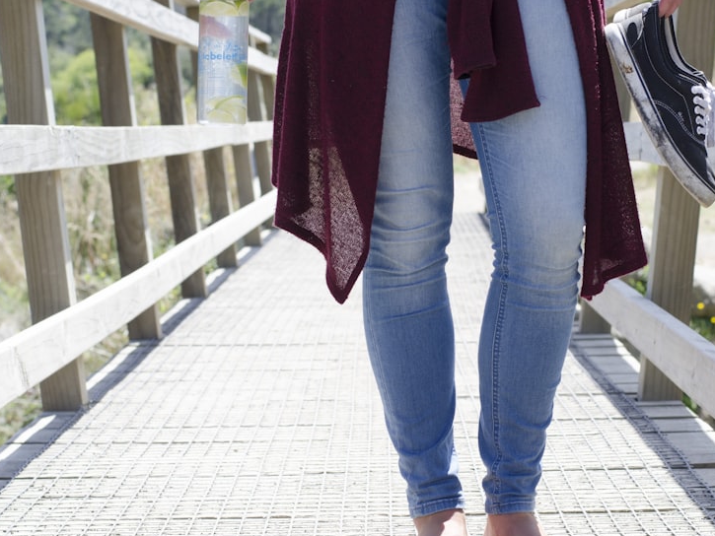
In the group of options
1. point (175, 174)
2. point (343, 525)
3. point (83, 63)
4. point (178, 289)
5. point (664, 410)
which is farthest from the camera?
point (83, 63)

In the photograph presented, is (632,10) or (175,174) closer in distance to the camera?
(632,10)

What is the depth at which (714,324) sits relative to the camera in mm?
4686

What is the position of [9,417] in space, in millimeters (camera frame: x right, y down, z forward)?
(-1535, 659, 4196)

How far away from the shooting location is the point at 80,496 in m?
2.01

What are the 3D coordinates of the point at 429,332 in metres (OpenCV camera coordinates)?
(0.12, 0.11, 1.57)

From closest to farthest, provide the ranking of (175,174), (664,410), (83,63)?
1. (664,410)
2. (175,174)
3. (83,63)

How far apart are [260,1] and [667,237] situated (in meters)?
48.5

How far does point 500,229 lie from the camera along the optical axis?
151 cm

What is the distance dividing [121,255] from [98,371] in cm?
46

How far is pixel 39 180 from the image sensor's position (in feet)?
7.79

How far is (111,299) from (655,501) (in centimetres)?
153

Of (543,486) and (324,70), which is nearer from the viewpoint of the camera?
(324,70)

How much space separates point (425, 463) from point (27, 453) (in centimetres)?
114

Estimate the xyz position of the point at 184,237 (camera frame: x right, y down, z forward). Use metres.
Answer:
(-0.73, -0.13, 3.99)

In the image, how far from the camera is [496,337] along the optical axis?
155cm

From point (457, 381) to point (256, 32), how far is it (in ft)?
12.6

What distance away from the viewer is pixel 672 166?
151 centimetres

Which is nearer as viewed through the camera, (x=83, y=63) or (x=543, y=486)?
(x=543, y=486)

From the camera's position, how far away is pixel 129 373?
293cm

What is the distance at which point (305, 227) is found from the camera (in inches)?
63.7

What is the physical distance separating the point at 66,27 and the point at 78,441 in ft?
165

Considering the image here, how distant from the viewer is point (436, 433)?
159 cm
